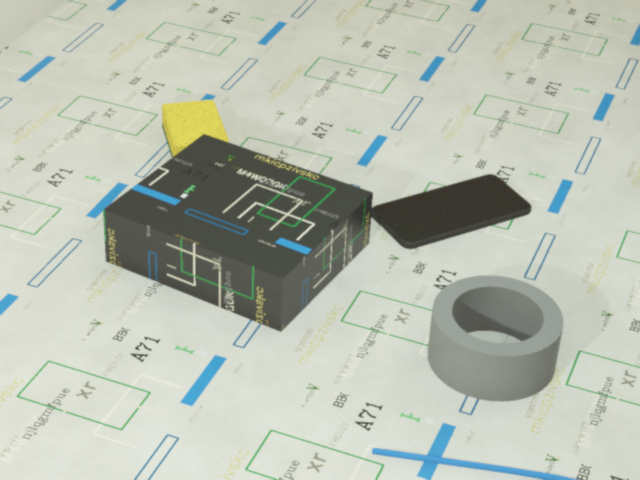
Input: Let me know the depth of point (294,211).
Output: 4.1 feet or so.
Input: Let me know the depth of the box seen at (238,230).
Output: 4.0 feet or so.
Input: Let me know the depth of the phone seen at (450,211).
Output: 4.4 feet or so.
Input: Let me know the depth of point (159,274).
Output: 4.1 feet or so.
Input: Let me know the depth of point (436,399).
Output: 3.7 feet or so.
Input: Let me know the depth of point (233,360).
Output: 3.8 feet or so.
